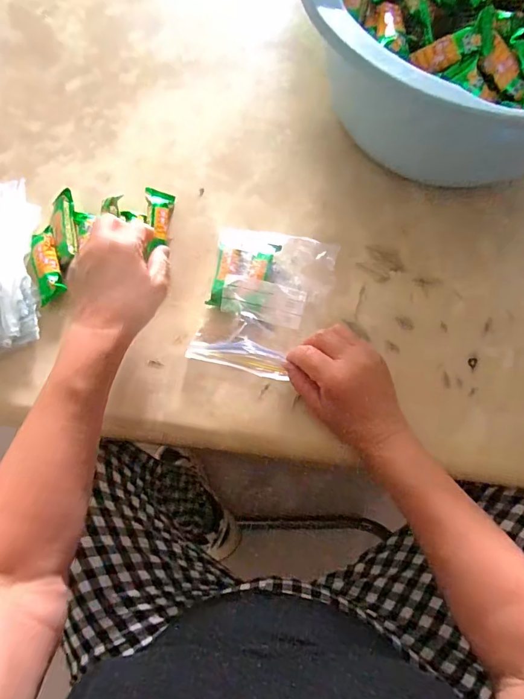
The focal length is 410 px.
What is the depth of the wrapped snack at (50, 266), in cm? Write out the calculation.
Endpoints: (37, 233), (54, 300)
Real span ~ 7.2 cm
Span in the image = sqrt((54 - 37)**2 + (300 - 233)**2) = 69 px
Depth = focal length * real span / span in the image = 410 * 7.2 / 69 = 42.8 cm
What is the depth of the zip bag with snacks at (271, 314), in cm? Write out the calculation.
Endpoints: (288, 235), (248, 373)
Real span ~ 14.9 cm
Span in the image = sqrt((288 - 248)**2 + (373 - 235)**2) = 144 px
Depth = focal length * real span / span in the image = 410 * 14.9 / 144 = 42.4 cm
